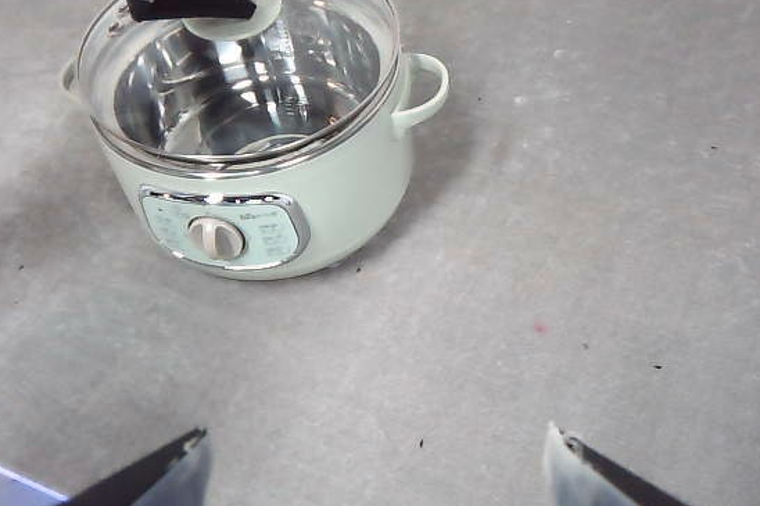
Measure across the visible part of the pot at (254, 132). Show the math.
True span ≈ 22.6 cm
Opposite edges: (97, 136), (411, 136)
Apparent span = 411 − 97 = 314 px
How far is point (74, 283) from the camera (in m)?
0.54
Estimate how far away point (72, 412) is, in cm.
47.6
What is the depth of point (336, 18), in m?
0.50
